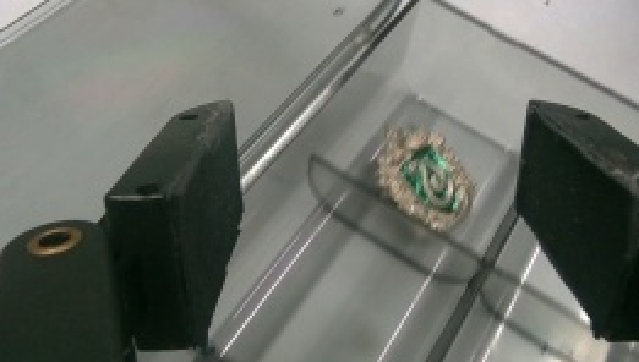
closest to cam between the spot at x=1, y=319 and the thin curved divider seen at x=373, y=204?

The spot at x=1, y=319.

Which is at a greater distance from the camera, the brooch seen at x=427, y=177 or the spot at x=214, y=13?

The spot at x=214, y=13.

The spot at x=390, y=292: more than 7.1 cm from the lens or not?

Yep.

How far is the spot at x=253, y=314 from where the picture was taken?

Roughly 15.6 cm.

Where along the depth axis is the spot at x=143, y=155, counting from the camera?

Roughly 8.6 cm.

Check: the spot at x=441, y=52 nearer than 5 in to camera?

Nope.

